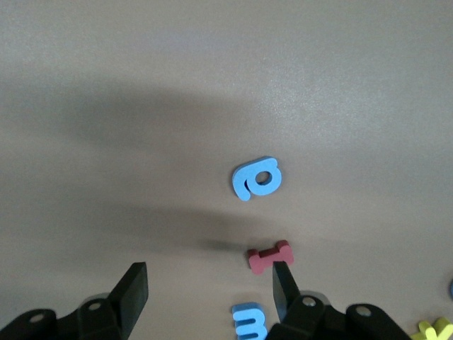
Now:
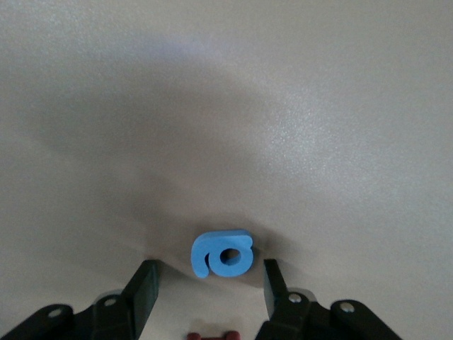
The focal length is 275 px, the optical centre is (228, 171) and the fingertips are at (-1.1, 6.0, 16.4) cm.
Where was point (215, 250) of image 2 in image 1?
[250, 176]
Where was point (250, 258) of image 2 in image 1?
[279, 175]
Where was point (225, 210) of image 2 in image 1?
[250, 144]
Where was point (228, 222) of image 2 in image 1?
[254, 153]
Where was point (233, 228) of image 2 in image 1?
[260, 156]
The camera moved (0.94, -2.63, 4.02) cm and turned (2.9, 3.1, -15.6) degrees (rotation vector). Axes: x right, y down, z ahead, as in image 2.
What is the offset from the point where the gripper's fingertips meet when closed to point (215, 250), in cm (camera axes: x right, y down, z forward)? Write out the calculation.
Same point in image 1: (250, 176)
Lens distortion: small
Corrected for the turn = (250, 176) rotated by (-2.9, -3.1, 15.6) degrees = (231, 193)
Shift in y = 193 - 250 = -57 px
Pixels from centre = 193 - 171 = 22 px
Depth = (focal length * move down - pixels from centre * move ahead) / shift = (275 * (-2.63) - 22 * 4.02) / (-57) = (-723.25 - 88.44) / (-57) = -811.69 / (-57) = 14.2 cm
Right of the camera = (x - centre x) * depth / focal length = (215 - 228) * 14.2 / 275 = -0.7 cm
Down from the camera = (y - centre y) * depth / focal length = (250 - 171) * 14.2 / 275 = 4.1 cm
From the fingertips = (right, down, depth) - fingertips = (-0.7, 4.1, 14.2) - (-1.1, 6.0, 16.4) = (0.4, -1.9, -2.2) cm
Between the fingers? no
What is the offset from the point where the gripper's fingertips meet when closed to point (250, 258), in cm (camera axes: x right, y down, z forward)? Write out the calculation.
Same point in image 1: (279, 175)
Lens distortion: small
Corrected for the turn = (279, 175) rotated by (-2.9, -3.1, 15.6) degrees = (259, 200)
Shift in y = 200 - 258 = -58 px
Pixels from centre = 200 - 171 = 29 px
Depth = (focal length * move down - pixels from centre * move ahead) / shift = (275 * (-2.63) - 29 * 4.02) / (-58) = (-723.25 - 116.58) / (-58) = -839.83 / (-58) = 14.5 cm
Right of the camera = (x - centre x) * depth / focal length = (250 - 228) * 14.5 / 275 = 1.2 cm
Down from the camera = (y - centre y) * depth / focal length = (258 - 171) * 14.5 / 275 = 4.6 cm
From the fingertips = (right, down, depth) - fingertips = (1.2, 4.6, 14.5) - (-1.1, 6.0, 16.4) = (2.3, -1.4, -1.9) cm
Between the fingers? maybe
